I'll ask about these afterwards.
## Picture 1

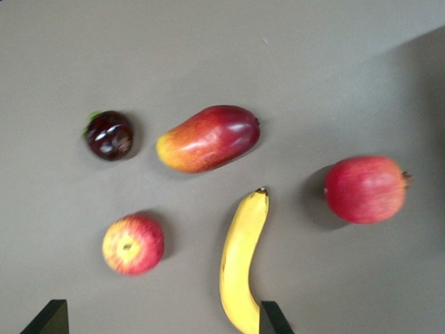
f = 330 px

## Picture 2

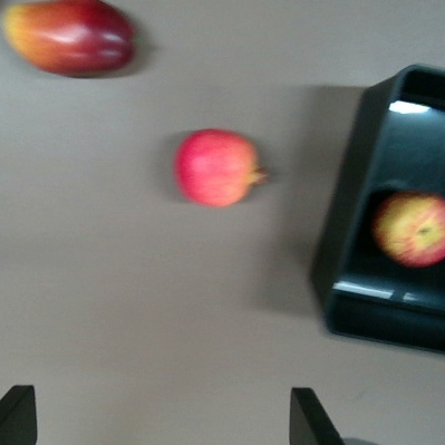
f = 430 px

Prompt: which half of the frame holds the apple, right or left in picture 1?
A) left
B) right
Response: A) left

